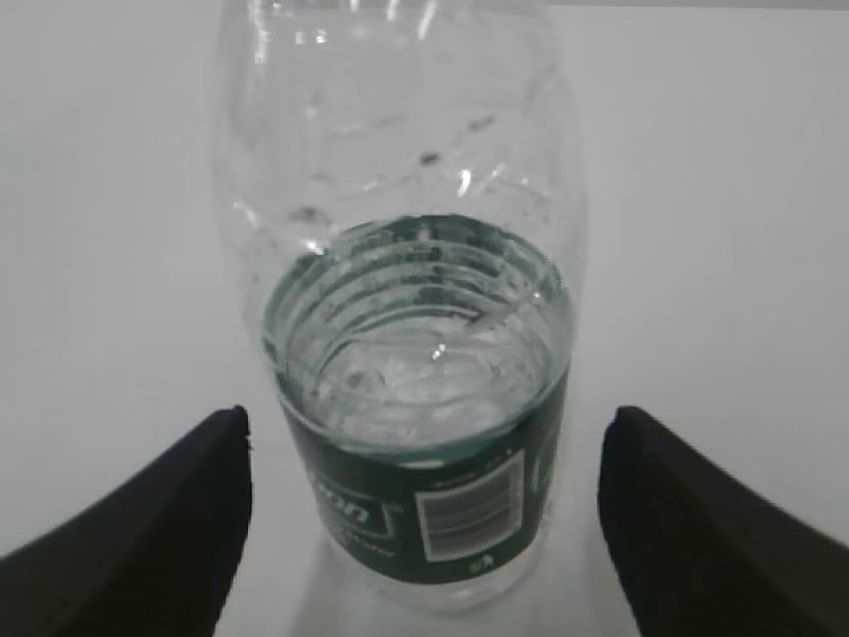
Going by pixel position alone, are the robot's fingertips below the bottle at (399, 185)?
yes
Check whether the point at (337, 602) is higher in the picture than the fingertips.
no
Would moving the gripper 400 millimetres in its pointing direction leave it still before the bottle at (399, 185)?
no
